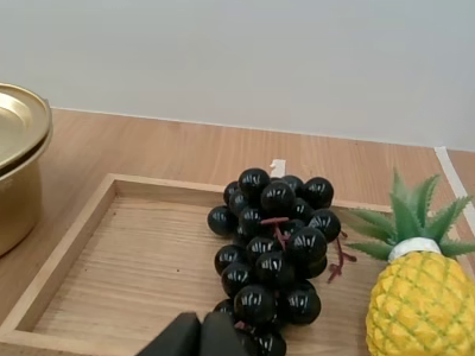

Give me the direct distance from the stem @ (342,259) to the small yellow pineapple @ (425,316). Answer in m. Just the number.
0.109
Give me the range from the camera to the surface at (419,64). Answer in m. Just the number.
0.430
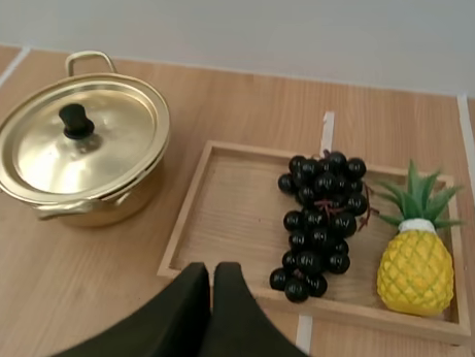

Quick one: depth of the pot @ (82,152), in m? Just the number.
0.376
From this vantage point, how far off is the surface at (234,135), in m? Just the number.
0.479
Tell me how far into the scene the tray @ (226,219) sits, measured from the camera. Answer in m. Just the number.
0.402
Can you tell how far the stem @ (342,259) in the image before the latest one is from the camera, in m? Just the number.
0.310
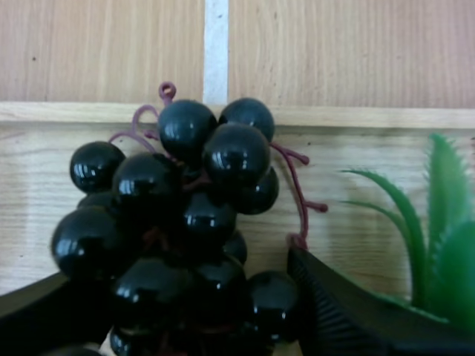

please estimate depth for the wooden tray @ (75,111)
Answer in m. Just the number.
0.119
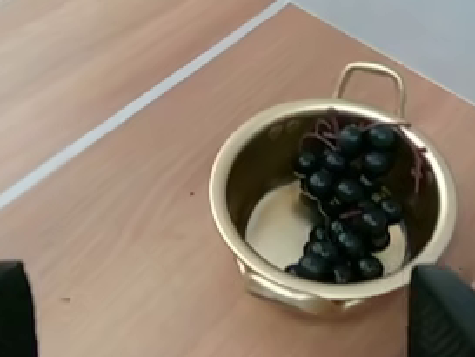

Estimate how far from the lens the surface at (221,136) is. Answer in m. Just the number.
0.581
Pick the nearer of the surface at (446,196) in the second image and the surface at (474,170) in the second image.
surface at (446,196) in the second image
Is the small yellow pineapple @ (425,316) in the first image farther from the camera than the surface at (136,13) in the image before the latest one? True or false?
True.
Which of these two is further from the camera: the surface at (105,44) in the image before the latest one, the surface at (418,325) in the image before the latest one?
surface at (105,44) in the image before the latest one
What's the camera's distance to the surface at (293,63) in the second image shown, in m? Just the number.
0.514
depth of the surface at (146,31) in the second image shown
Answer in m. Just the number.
0.528
